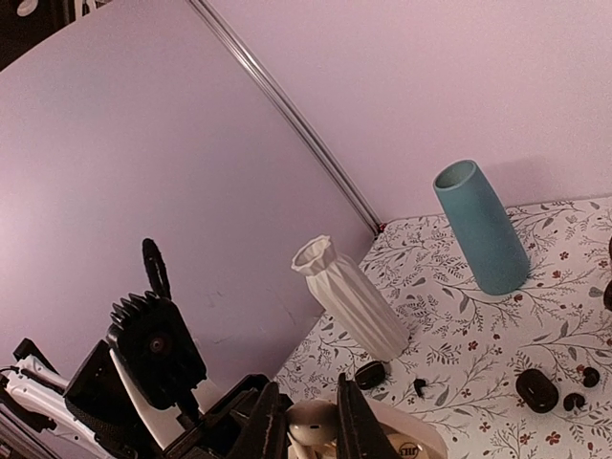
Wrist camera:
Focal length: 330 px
**A box must be placed so both the white ribbed vase located at 337,281 and the teal vase located at 479,220 are to its left in the image. Which one should it sit just beside, the white ribbed vase located at 337,281 or the teal vase located at 479,220?
A: the teal vase
B: the white ribbed vase**
A

**Camera's view: is leftward or rightward the way to push the teal vase located at 479,220 so it ends up touching the white ribbed vase located at 337,281?
A: leftward
B: rightward**
A

